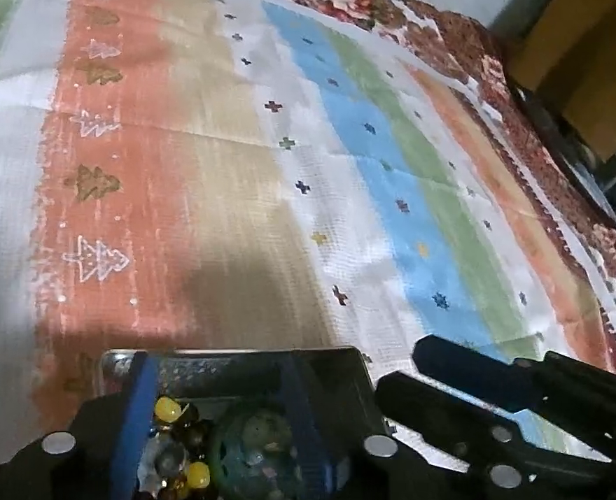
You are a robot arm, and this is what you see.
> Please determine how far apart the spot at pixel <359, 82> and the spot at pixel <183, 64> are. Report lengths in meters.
0.321m
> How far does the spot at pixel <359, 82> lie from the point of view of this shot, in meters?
0.652m
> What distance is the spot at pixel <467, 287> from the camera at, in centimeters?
47.1cm
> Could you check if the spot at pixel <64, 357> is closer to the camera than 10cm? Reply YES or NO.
NO
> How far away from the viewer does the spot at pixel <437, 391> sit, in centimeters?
13.8cm
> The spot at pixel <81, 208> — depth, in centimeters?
26.6cm
